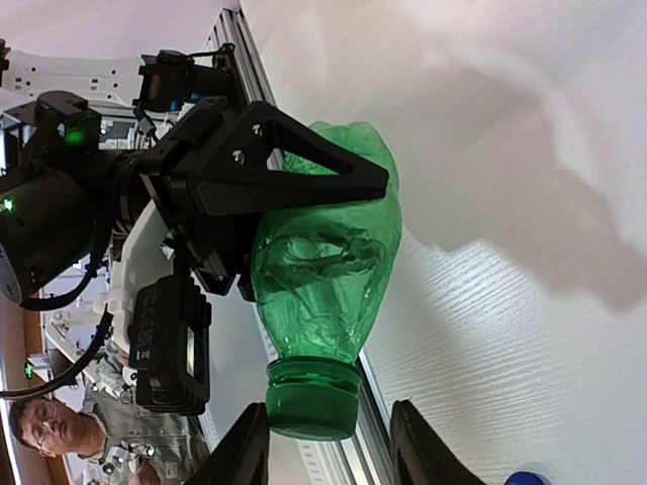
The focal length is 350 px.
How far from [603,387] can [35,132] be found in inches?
14.78

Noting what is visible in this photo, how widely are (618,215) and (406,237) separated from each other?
14.8cm

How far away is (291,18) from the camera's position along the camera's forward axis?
366mm

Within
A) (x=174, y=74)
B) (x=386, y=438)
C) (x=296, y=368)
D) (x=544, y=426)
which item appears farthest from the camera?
(x=174, y=74)

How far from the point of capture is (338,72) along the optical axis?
11.96 inches

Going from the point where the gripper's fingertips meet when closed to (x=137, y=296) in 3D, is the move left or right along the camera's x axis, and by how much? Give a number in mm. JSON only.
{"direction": "left", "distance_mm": 75}

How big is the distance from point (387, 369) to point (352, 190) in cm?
18.3

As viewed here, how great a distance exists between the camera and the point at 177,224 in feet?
0.491

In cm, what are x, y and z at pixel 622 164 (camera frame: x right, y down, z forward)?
(15.6, -4.0, 13.2)

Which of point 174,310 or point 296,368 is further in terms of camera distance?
point 174,310

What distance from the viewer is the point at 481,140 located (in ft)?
0.654

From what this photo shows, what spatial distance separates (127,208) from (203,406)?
11.0 cm

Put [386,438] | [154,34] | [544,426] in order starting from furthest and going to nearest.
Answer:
[154,34]
[386,438]
[544,426]

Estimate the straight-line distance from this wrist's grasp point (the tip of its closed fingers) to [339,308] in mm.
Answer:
37

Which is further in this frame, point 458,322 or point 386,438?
point 386,438

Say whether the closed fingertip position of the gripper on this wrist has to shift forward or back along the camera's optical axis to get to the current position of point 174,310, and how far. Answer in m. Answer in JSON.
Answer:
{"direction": "forward", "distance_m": 0.023}

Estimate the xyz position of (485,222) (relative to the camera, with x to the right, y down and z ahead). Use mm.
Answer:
(100, -12, 200)

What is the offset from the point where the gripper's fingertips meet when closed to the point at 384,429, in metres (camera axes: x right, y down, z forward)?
(0.050, 0.110, 0.172)

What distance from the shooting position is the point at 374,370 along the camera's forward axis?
0.904ft

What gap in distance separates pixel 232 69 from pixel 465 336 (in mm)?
472

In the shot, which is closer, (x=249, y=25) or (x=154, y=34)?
(x=249, y=25)

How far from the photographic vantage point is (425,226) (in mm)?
237

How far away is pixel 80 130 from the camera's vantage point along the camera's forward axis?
0.180 meters

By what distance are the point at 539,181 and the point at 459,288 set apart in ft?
0.285

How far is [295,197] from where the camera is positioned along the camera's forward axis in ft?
0.437

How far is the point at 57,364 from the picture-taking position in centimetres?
246.7

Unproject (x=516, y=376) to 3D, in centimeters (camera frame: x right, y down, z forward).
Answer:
(11.9, 8.4, 18.1)
